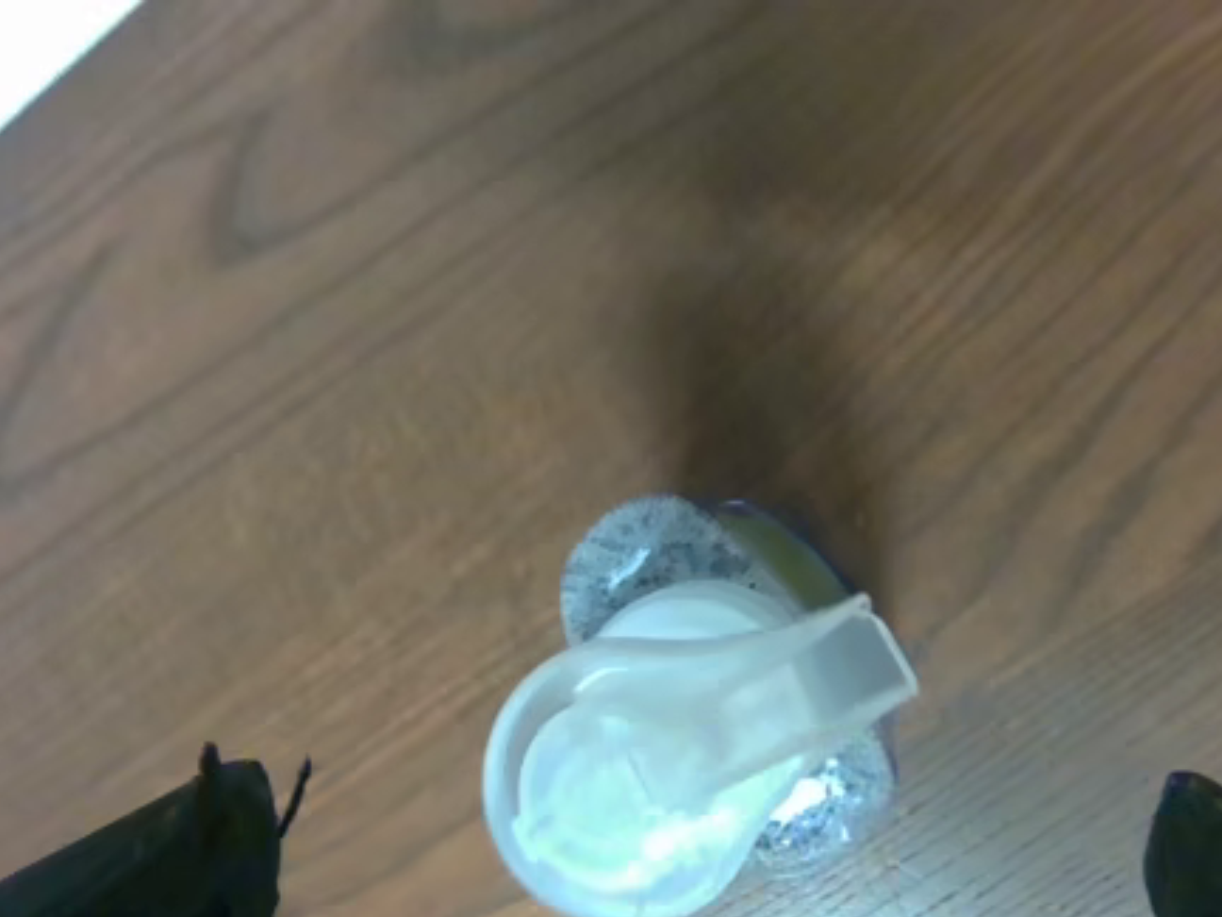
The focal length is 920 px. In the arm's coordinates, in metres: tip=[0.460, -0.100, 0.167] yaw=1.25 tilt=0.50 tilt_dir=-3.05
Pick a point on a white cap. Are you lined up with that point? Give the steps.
White cap: pixel (609, 737)
Where the gripper would land: (734, 803)
Error right in the picture ≈ -0.016 m
Error up in the picture ≈ 0.006 m
Picture right, in the arm's axes = (cos(yaw), sin(yaw)) = (cos(1.25), sin(1.25)) = (0.315, 0.949)
Picture up, in the arm's axes = (-sin(yaw), cos(yaw)) = (-0.949, 0.315)
Move = error right · picture right + error up · picture up = -0.016 · (0.315, 0.949) + 0.006 · (-0.949, 0.315) = (-0.011, -0.013) m
Goal = tip + move = (0.460, -0.100) + (-0.011, -0.013) = (0.449, -0.113) m
Length of the move = √((-0.011)² + (-0.013)²) = 0.017 m
Lined up (within 0.02 m)? 0.017 < 0.02, so yes
